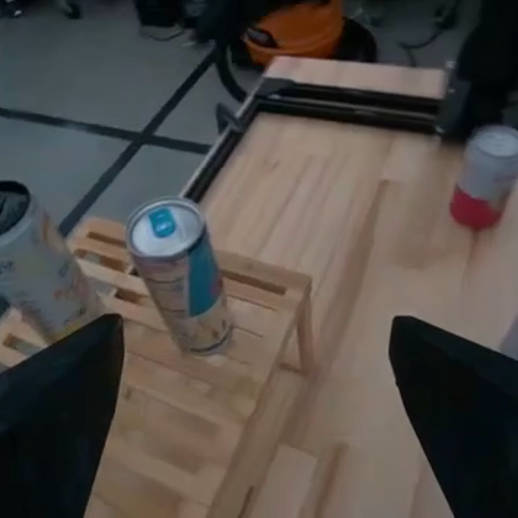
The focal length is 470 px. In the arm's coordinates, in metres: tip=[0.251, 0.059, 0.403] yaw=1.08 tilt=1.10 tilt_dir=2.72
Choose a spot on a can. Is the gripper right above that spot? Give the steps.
Can: pixel (167, 226)
Going straight down, the gripper lands: below the picture
Gap right in the picture ≈ -0.060 m
Gap up in the picture ≈ 0.156 m
Picture right, in the arm's axes = (cos(yaw), sin(yaw)) = (cos(1.08), sin(1.08)) = (0.471, 0.882)
Picture up, in the arm's axes = (-sin(yaw), cos(yaw)) = (-0.882, 0.471)
Move = gap right × picture right + gap up × picture up = -0.060 × (0.471, 0.882) + 0.156 × (-0.882, 0.471) = (-0.166, 0.021) m
Target = tip + move = (0.251, 0.059) + (-0.166, 0.021) = (0.085, 0.080) m
Length of the move = √((-0.166)² + 0.021²) = 0.167 m
Lined up (within 0.02 m)? 0.167 ≥ 0.02, so no
